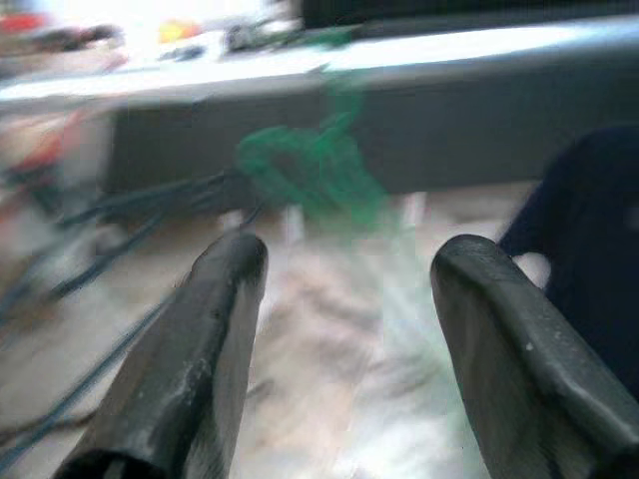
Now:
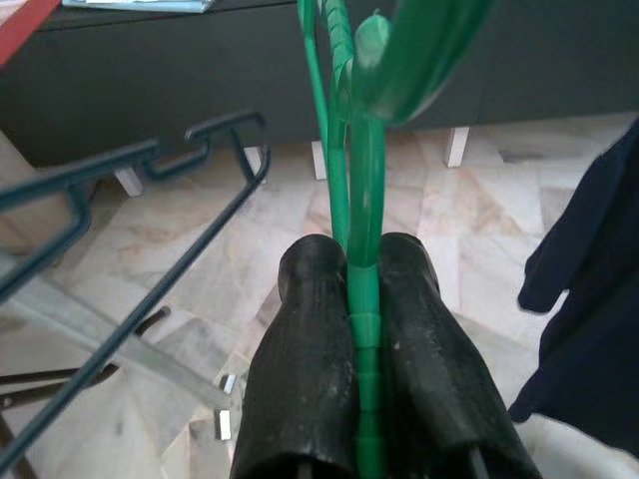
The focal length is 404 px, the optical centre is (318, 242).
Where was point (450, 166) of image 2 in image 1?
[411, 225]
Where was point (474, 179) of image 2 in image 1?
[433, 236]
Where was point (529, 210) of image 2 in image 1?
hidden
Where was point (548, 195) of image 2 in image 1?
hidden
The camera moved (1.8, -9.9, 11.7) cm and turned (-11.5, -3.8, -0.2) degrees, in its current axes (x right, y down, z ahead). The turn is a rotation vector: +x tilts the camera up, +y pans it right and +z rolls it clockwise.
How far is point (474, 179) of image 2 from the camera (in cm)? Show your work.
Match in image 1: (433, 236)
Lens distortion: small
With the camera's turn undone = (433, 236) rotated by (11.5, 3.8, 0.2) degrees = (466, 153)
Shift in y = 153 - 179 = -26 px
Pixels from centre = 153 - 242 = -89 px
Depth = (focal length * move down - pixels from centre * move ahead) / shift = (404 * (-9.9) - (-89) * 11.7) / (-26) = (-3999.6 - (-1041.3)) / (-26) = -2958.3 / (-26) = 113.8 cm
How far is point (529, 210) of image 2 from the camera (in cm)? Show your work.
Match in image 1: hidden, so can't triangulate
Depth ~ 107.1 cm
